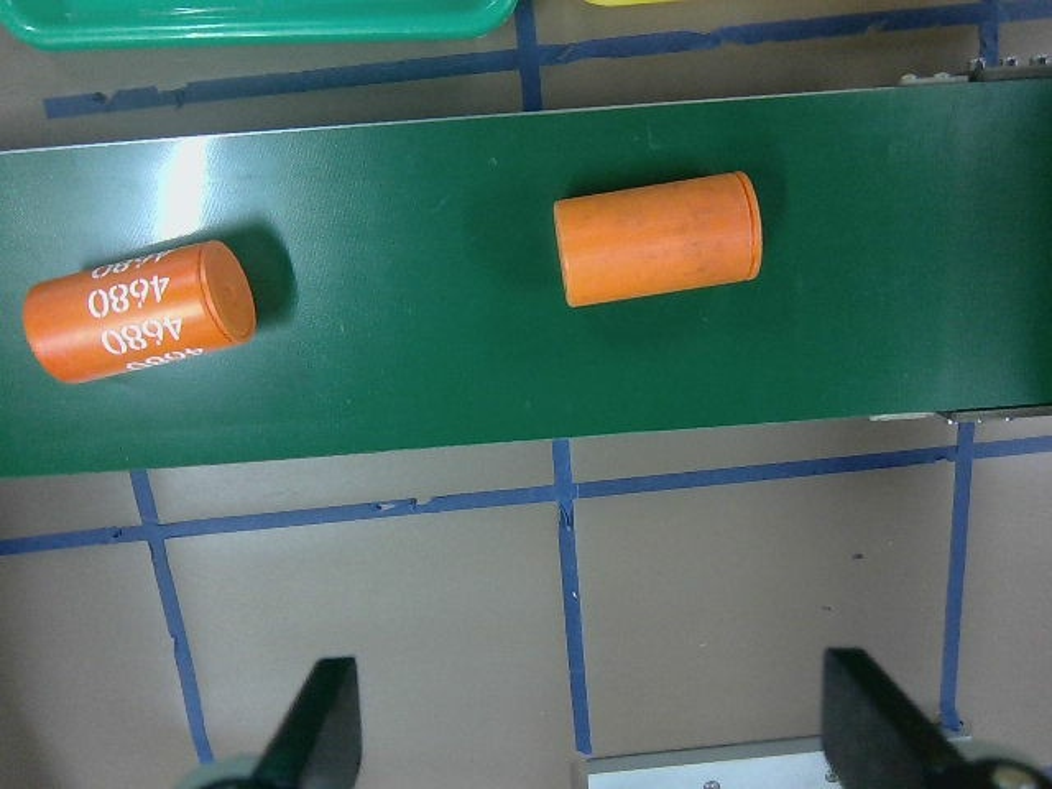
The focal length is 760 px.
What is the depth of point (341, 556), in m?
0.46
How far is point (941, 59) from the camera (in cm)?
39.3
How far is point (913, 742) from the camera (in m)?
0.11
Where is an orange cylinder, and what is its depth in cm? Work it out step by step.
Location: (173, 304)
Edge pixels: (28, 338), (249, 288)
Size in the image = √((249 - 28)² + (338 - 288)²) = 227 px
Physical size ≈ 9.3 cm
Depth = focal length · physical size / size in the image = 760 · 9.3 / 227 = 31.1 cm
